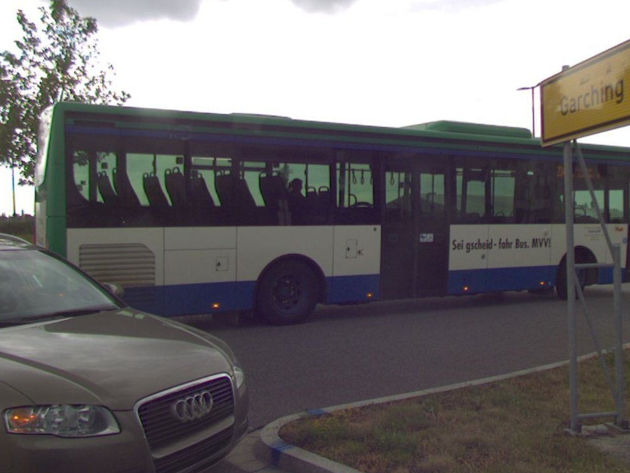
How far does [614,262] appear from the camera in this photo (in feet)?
39.9

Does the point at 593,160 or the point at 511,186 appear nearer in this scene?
the point at 511,186

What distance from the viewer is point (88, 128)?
795 cm

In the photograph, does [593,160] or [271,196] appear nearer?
[271,196]

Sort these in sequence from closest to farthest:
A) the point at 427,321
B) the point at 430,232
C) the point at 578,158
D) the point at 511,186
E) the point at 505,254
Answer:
the point at 511,186, the point at 427,321, the point at 430,232, the point at 505,254, the point at 578,158

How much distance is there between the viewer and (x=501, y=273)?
11.0m

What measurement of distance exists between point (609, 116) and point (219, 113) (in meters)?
5.96

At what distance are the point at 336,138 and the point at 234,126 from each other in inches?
61.1

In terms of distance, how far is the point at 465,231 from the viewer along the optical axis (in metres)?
10.5

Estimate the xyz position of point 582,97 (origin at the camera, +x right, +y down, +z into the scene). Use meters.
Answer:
(1.72, -0.86, 4.05)

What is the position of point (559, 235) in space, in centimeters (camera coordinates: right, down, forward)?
(445, -2, 1149)

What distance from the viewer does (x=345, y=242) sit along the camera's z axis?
9.53m

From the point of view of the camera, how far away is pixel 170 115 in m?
8.42

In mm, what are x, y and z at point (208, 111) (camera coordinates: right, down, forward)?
(-1575, -1792, 9514)

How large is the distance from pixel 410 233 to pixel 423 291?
3.05ft

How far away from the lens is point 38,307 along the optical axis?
4.10 meters

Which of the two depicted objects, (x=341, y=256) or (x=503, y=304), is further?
(x=503, y=304)

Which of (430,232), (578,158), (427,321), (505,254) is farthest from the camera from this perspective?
(578,158)

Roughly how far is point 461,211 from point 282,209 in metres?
3.23

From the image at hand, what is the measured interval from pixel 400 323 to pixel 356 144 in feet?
8.80

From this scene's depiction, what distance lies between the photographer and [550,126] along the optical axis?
4.41m

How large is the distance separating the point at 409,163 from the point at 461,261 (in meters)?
1.84

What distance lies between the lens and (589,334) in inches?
322
